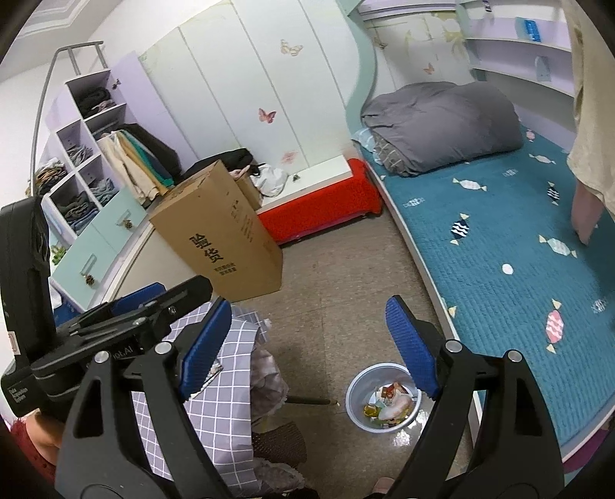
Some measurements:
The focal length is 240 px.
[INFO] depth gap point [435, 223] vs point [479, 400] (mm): 458
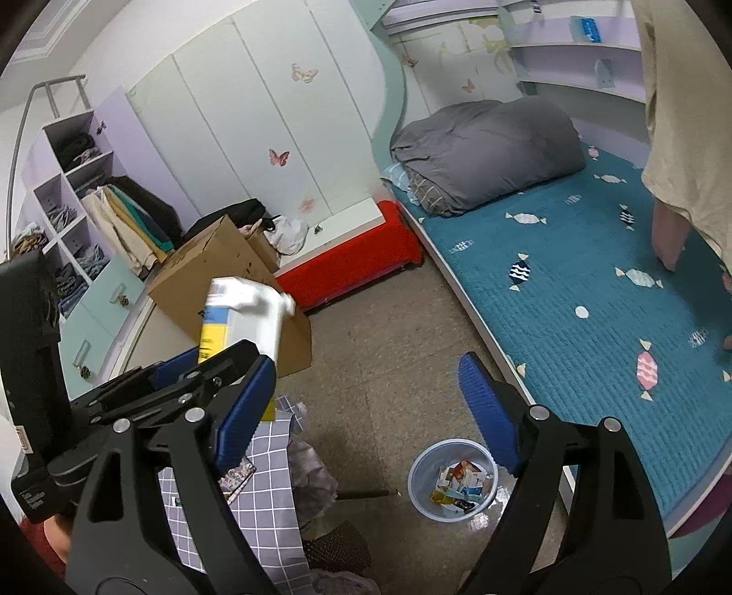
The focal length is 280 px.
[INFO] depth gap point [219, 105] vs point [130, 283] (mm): 183
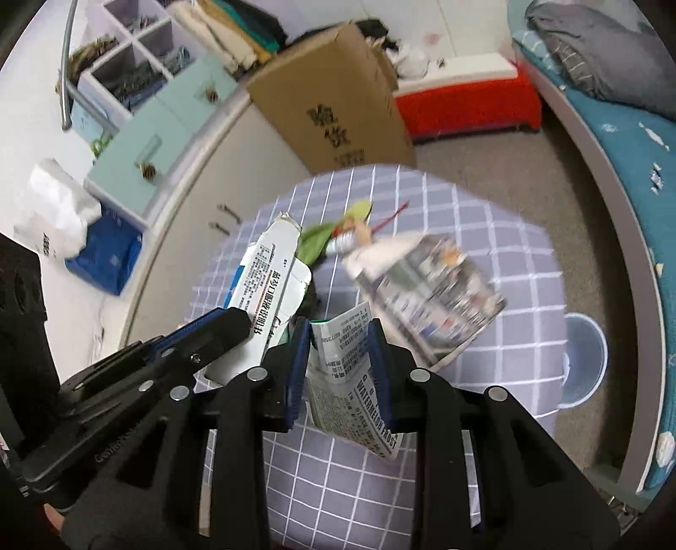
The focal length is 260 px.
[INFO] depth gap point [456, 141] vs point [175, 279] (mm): 620
